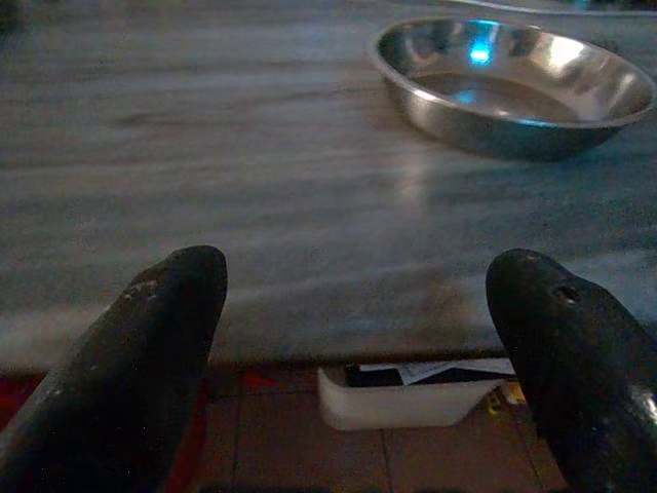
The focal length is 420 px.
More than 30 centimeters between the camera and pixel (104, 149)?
no
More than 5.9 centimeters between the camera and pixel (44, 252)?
yes
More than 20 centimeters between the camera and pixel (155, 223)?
no
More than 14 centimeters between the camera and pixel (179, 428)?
no
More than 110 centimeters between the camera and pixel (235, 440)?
no
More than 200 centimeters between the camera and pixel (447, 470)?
no
